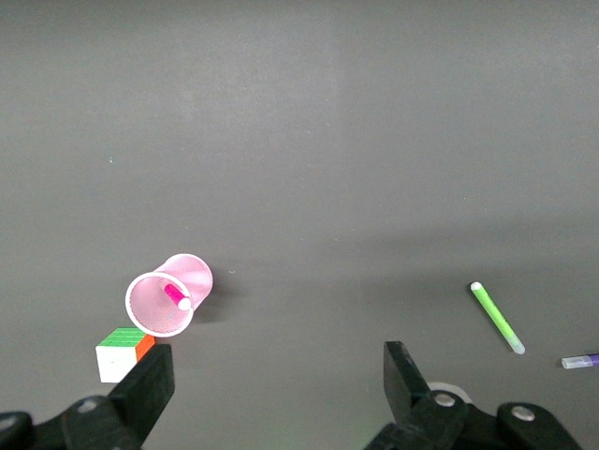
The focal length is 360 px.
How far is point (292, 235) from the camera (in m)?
0.536
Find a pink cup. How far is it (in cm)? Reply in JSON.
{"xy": [163, 297], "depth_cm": 52.3}
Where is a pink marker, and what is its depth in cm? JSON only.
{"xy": [183, 304], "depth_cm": 45.2}
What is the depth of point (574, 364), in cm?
54.0
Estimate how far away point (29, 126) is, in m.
0.527
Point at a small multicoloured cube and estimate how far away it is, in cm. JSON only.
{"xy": [119, 352], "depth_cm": 53.9}
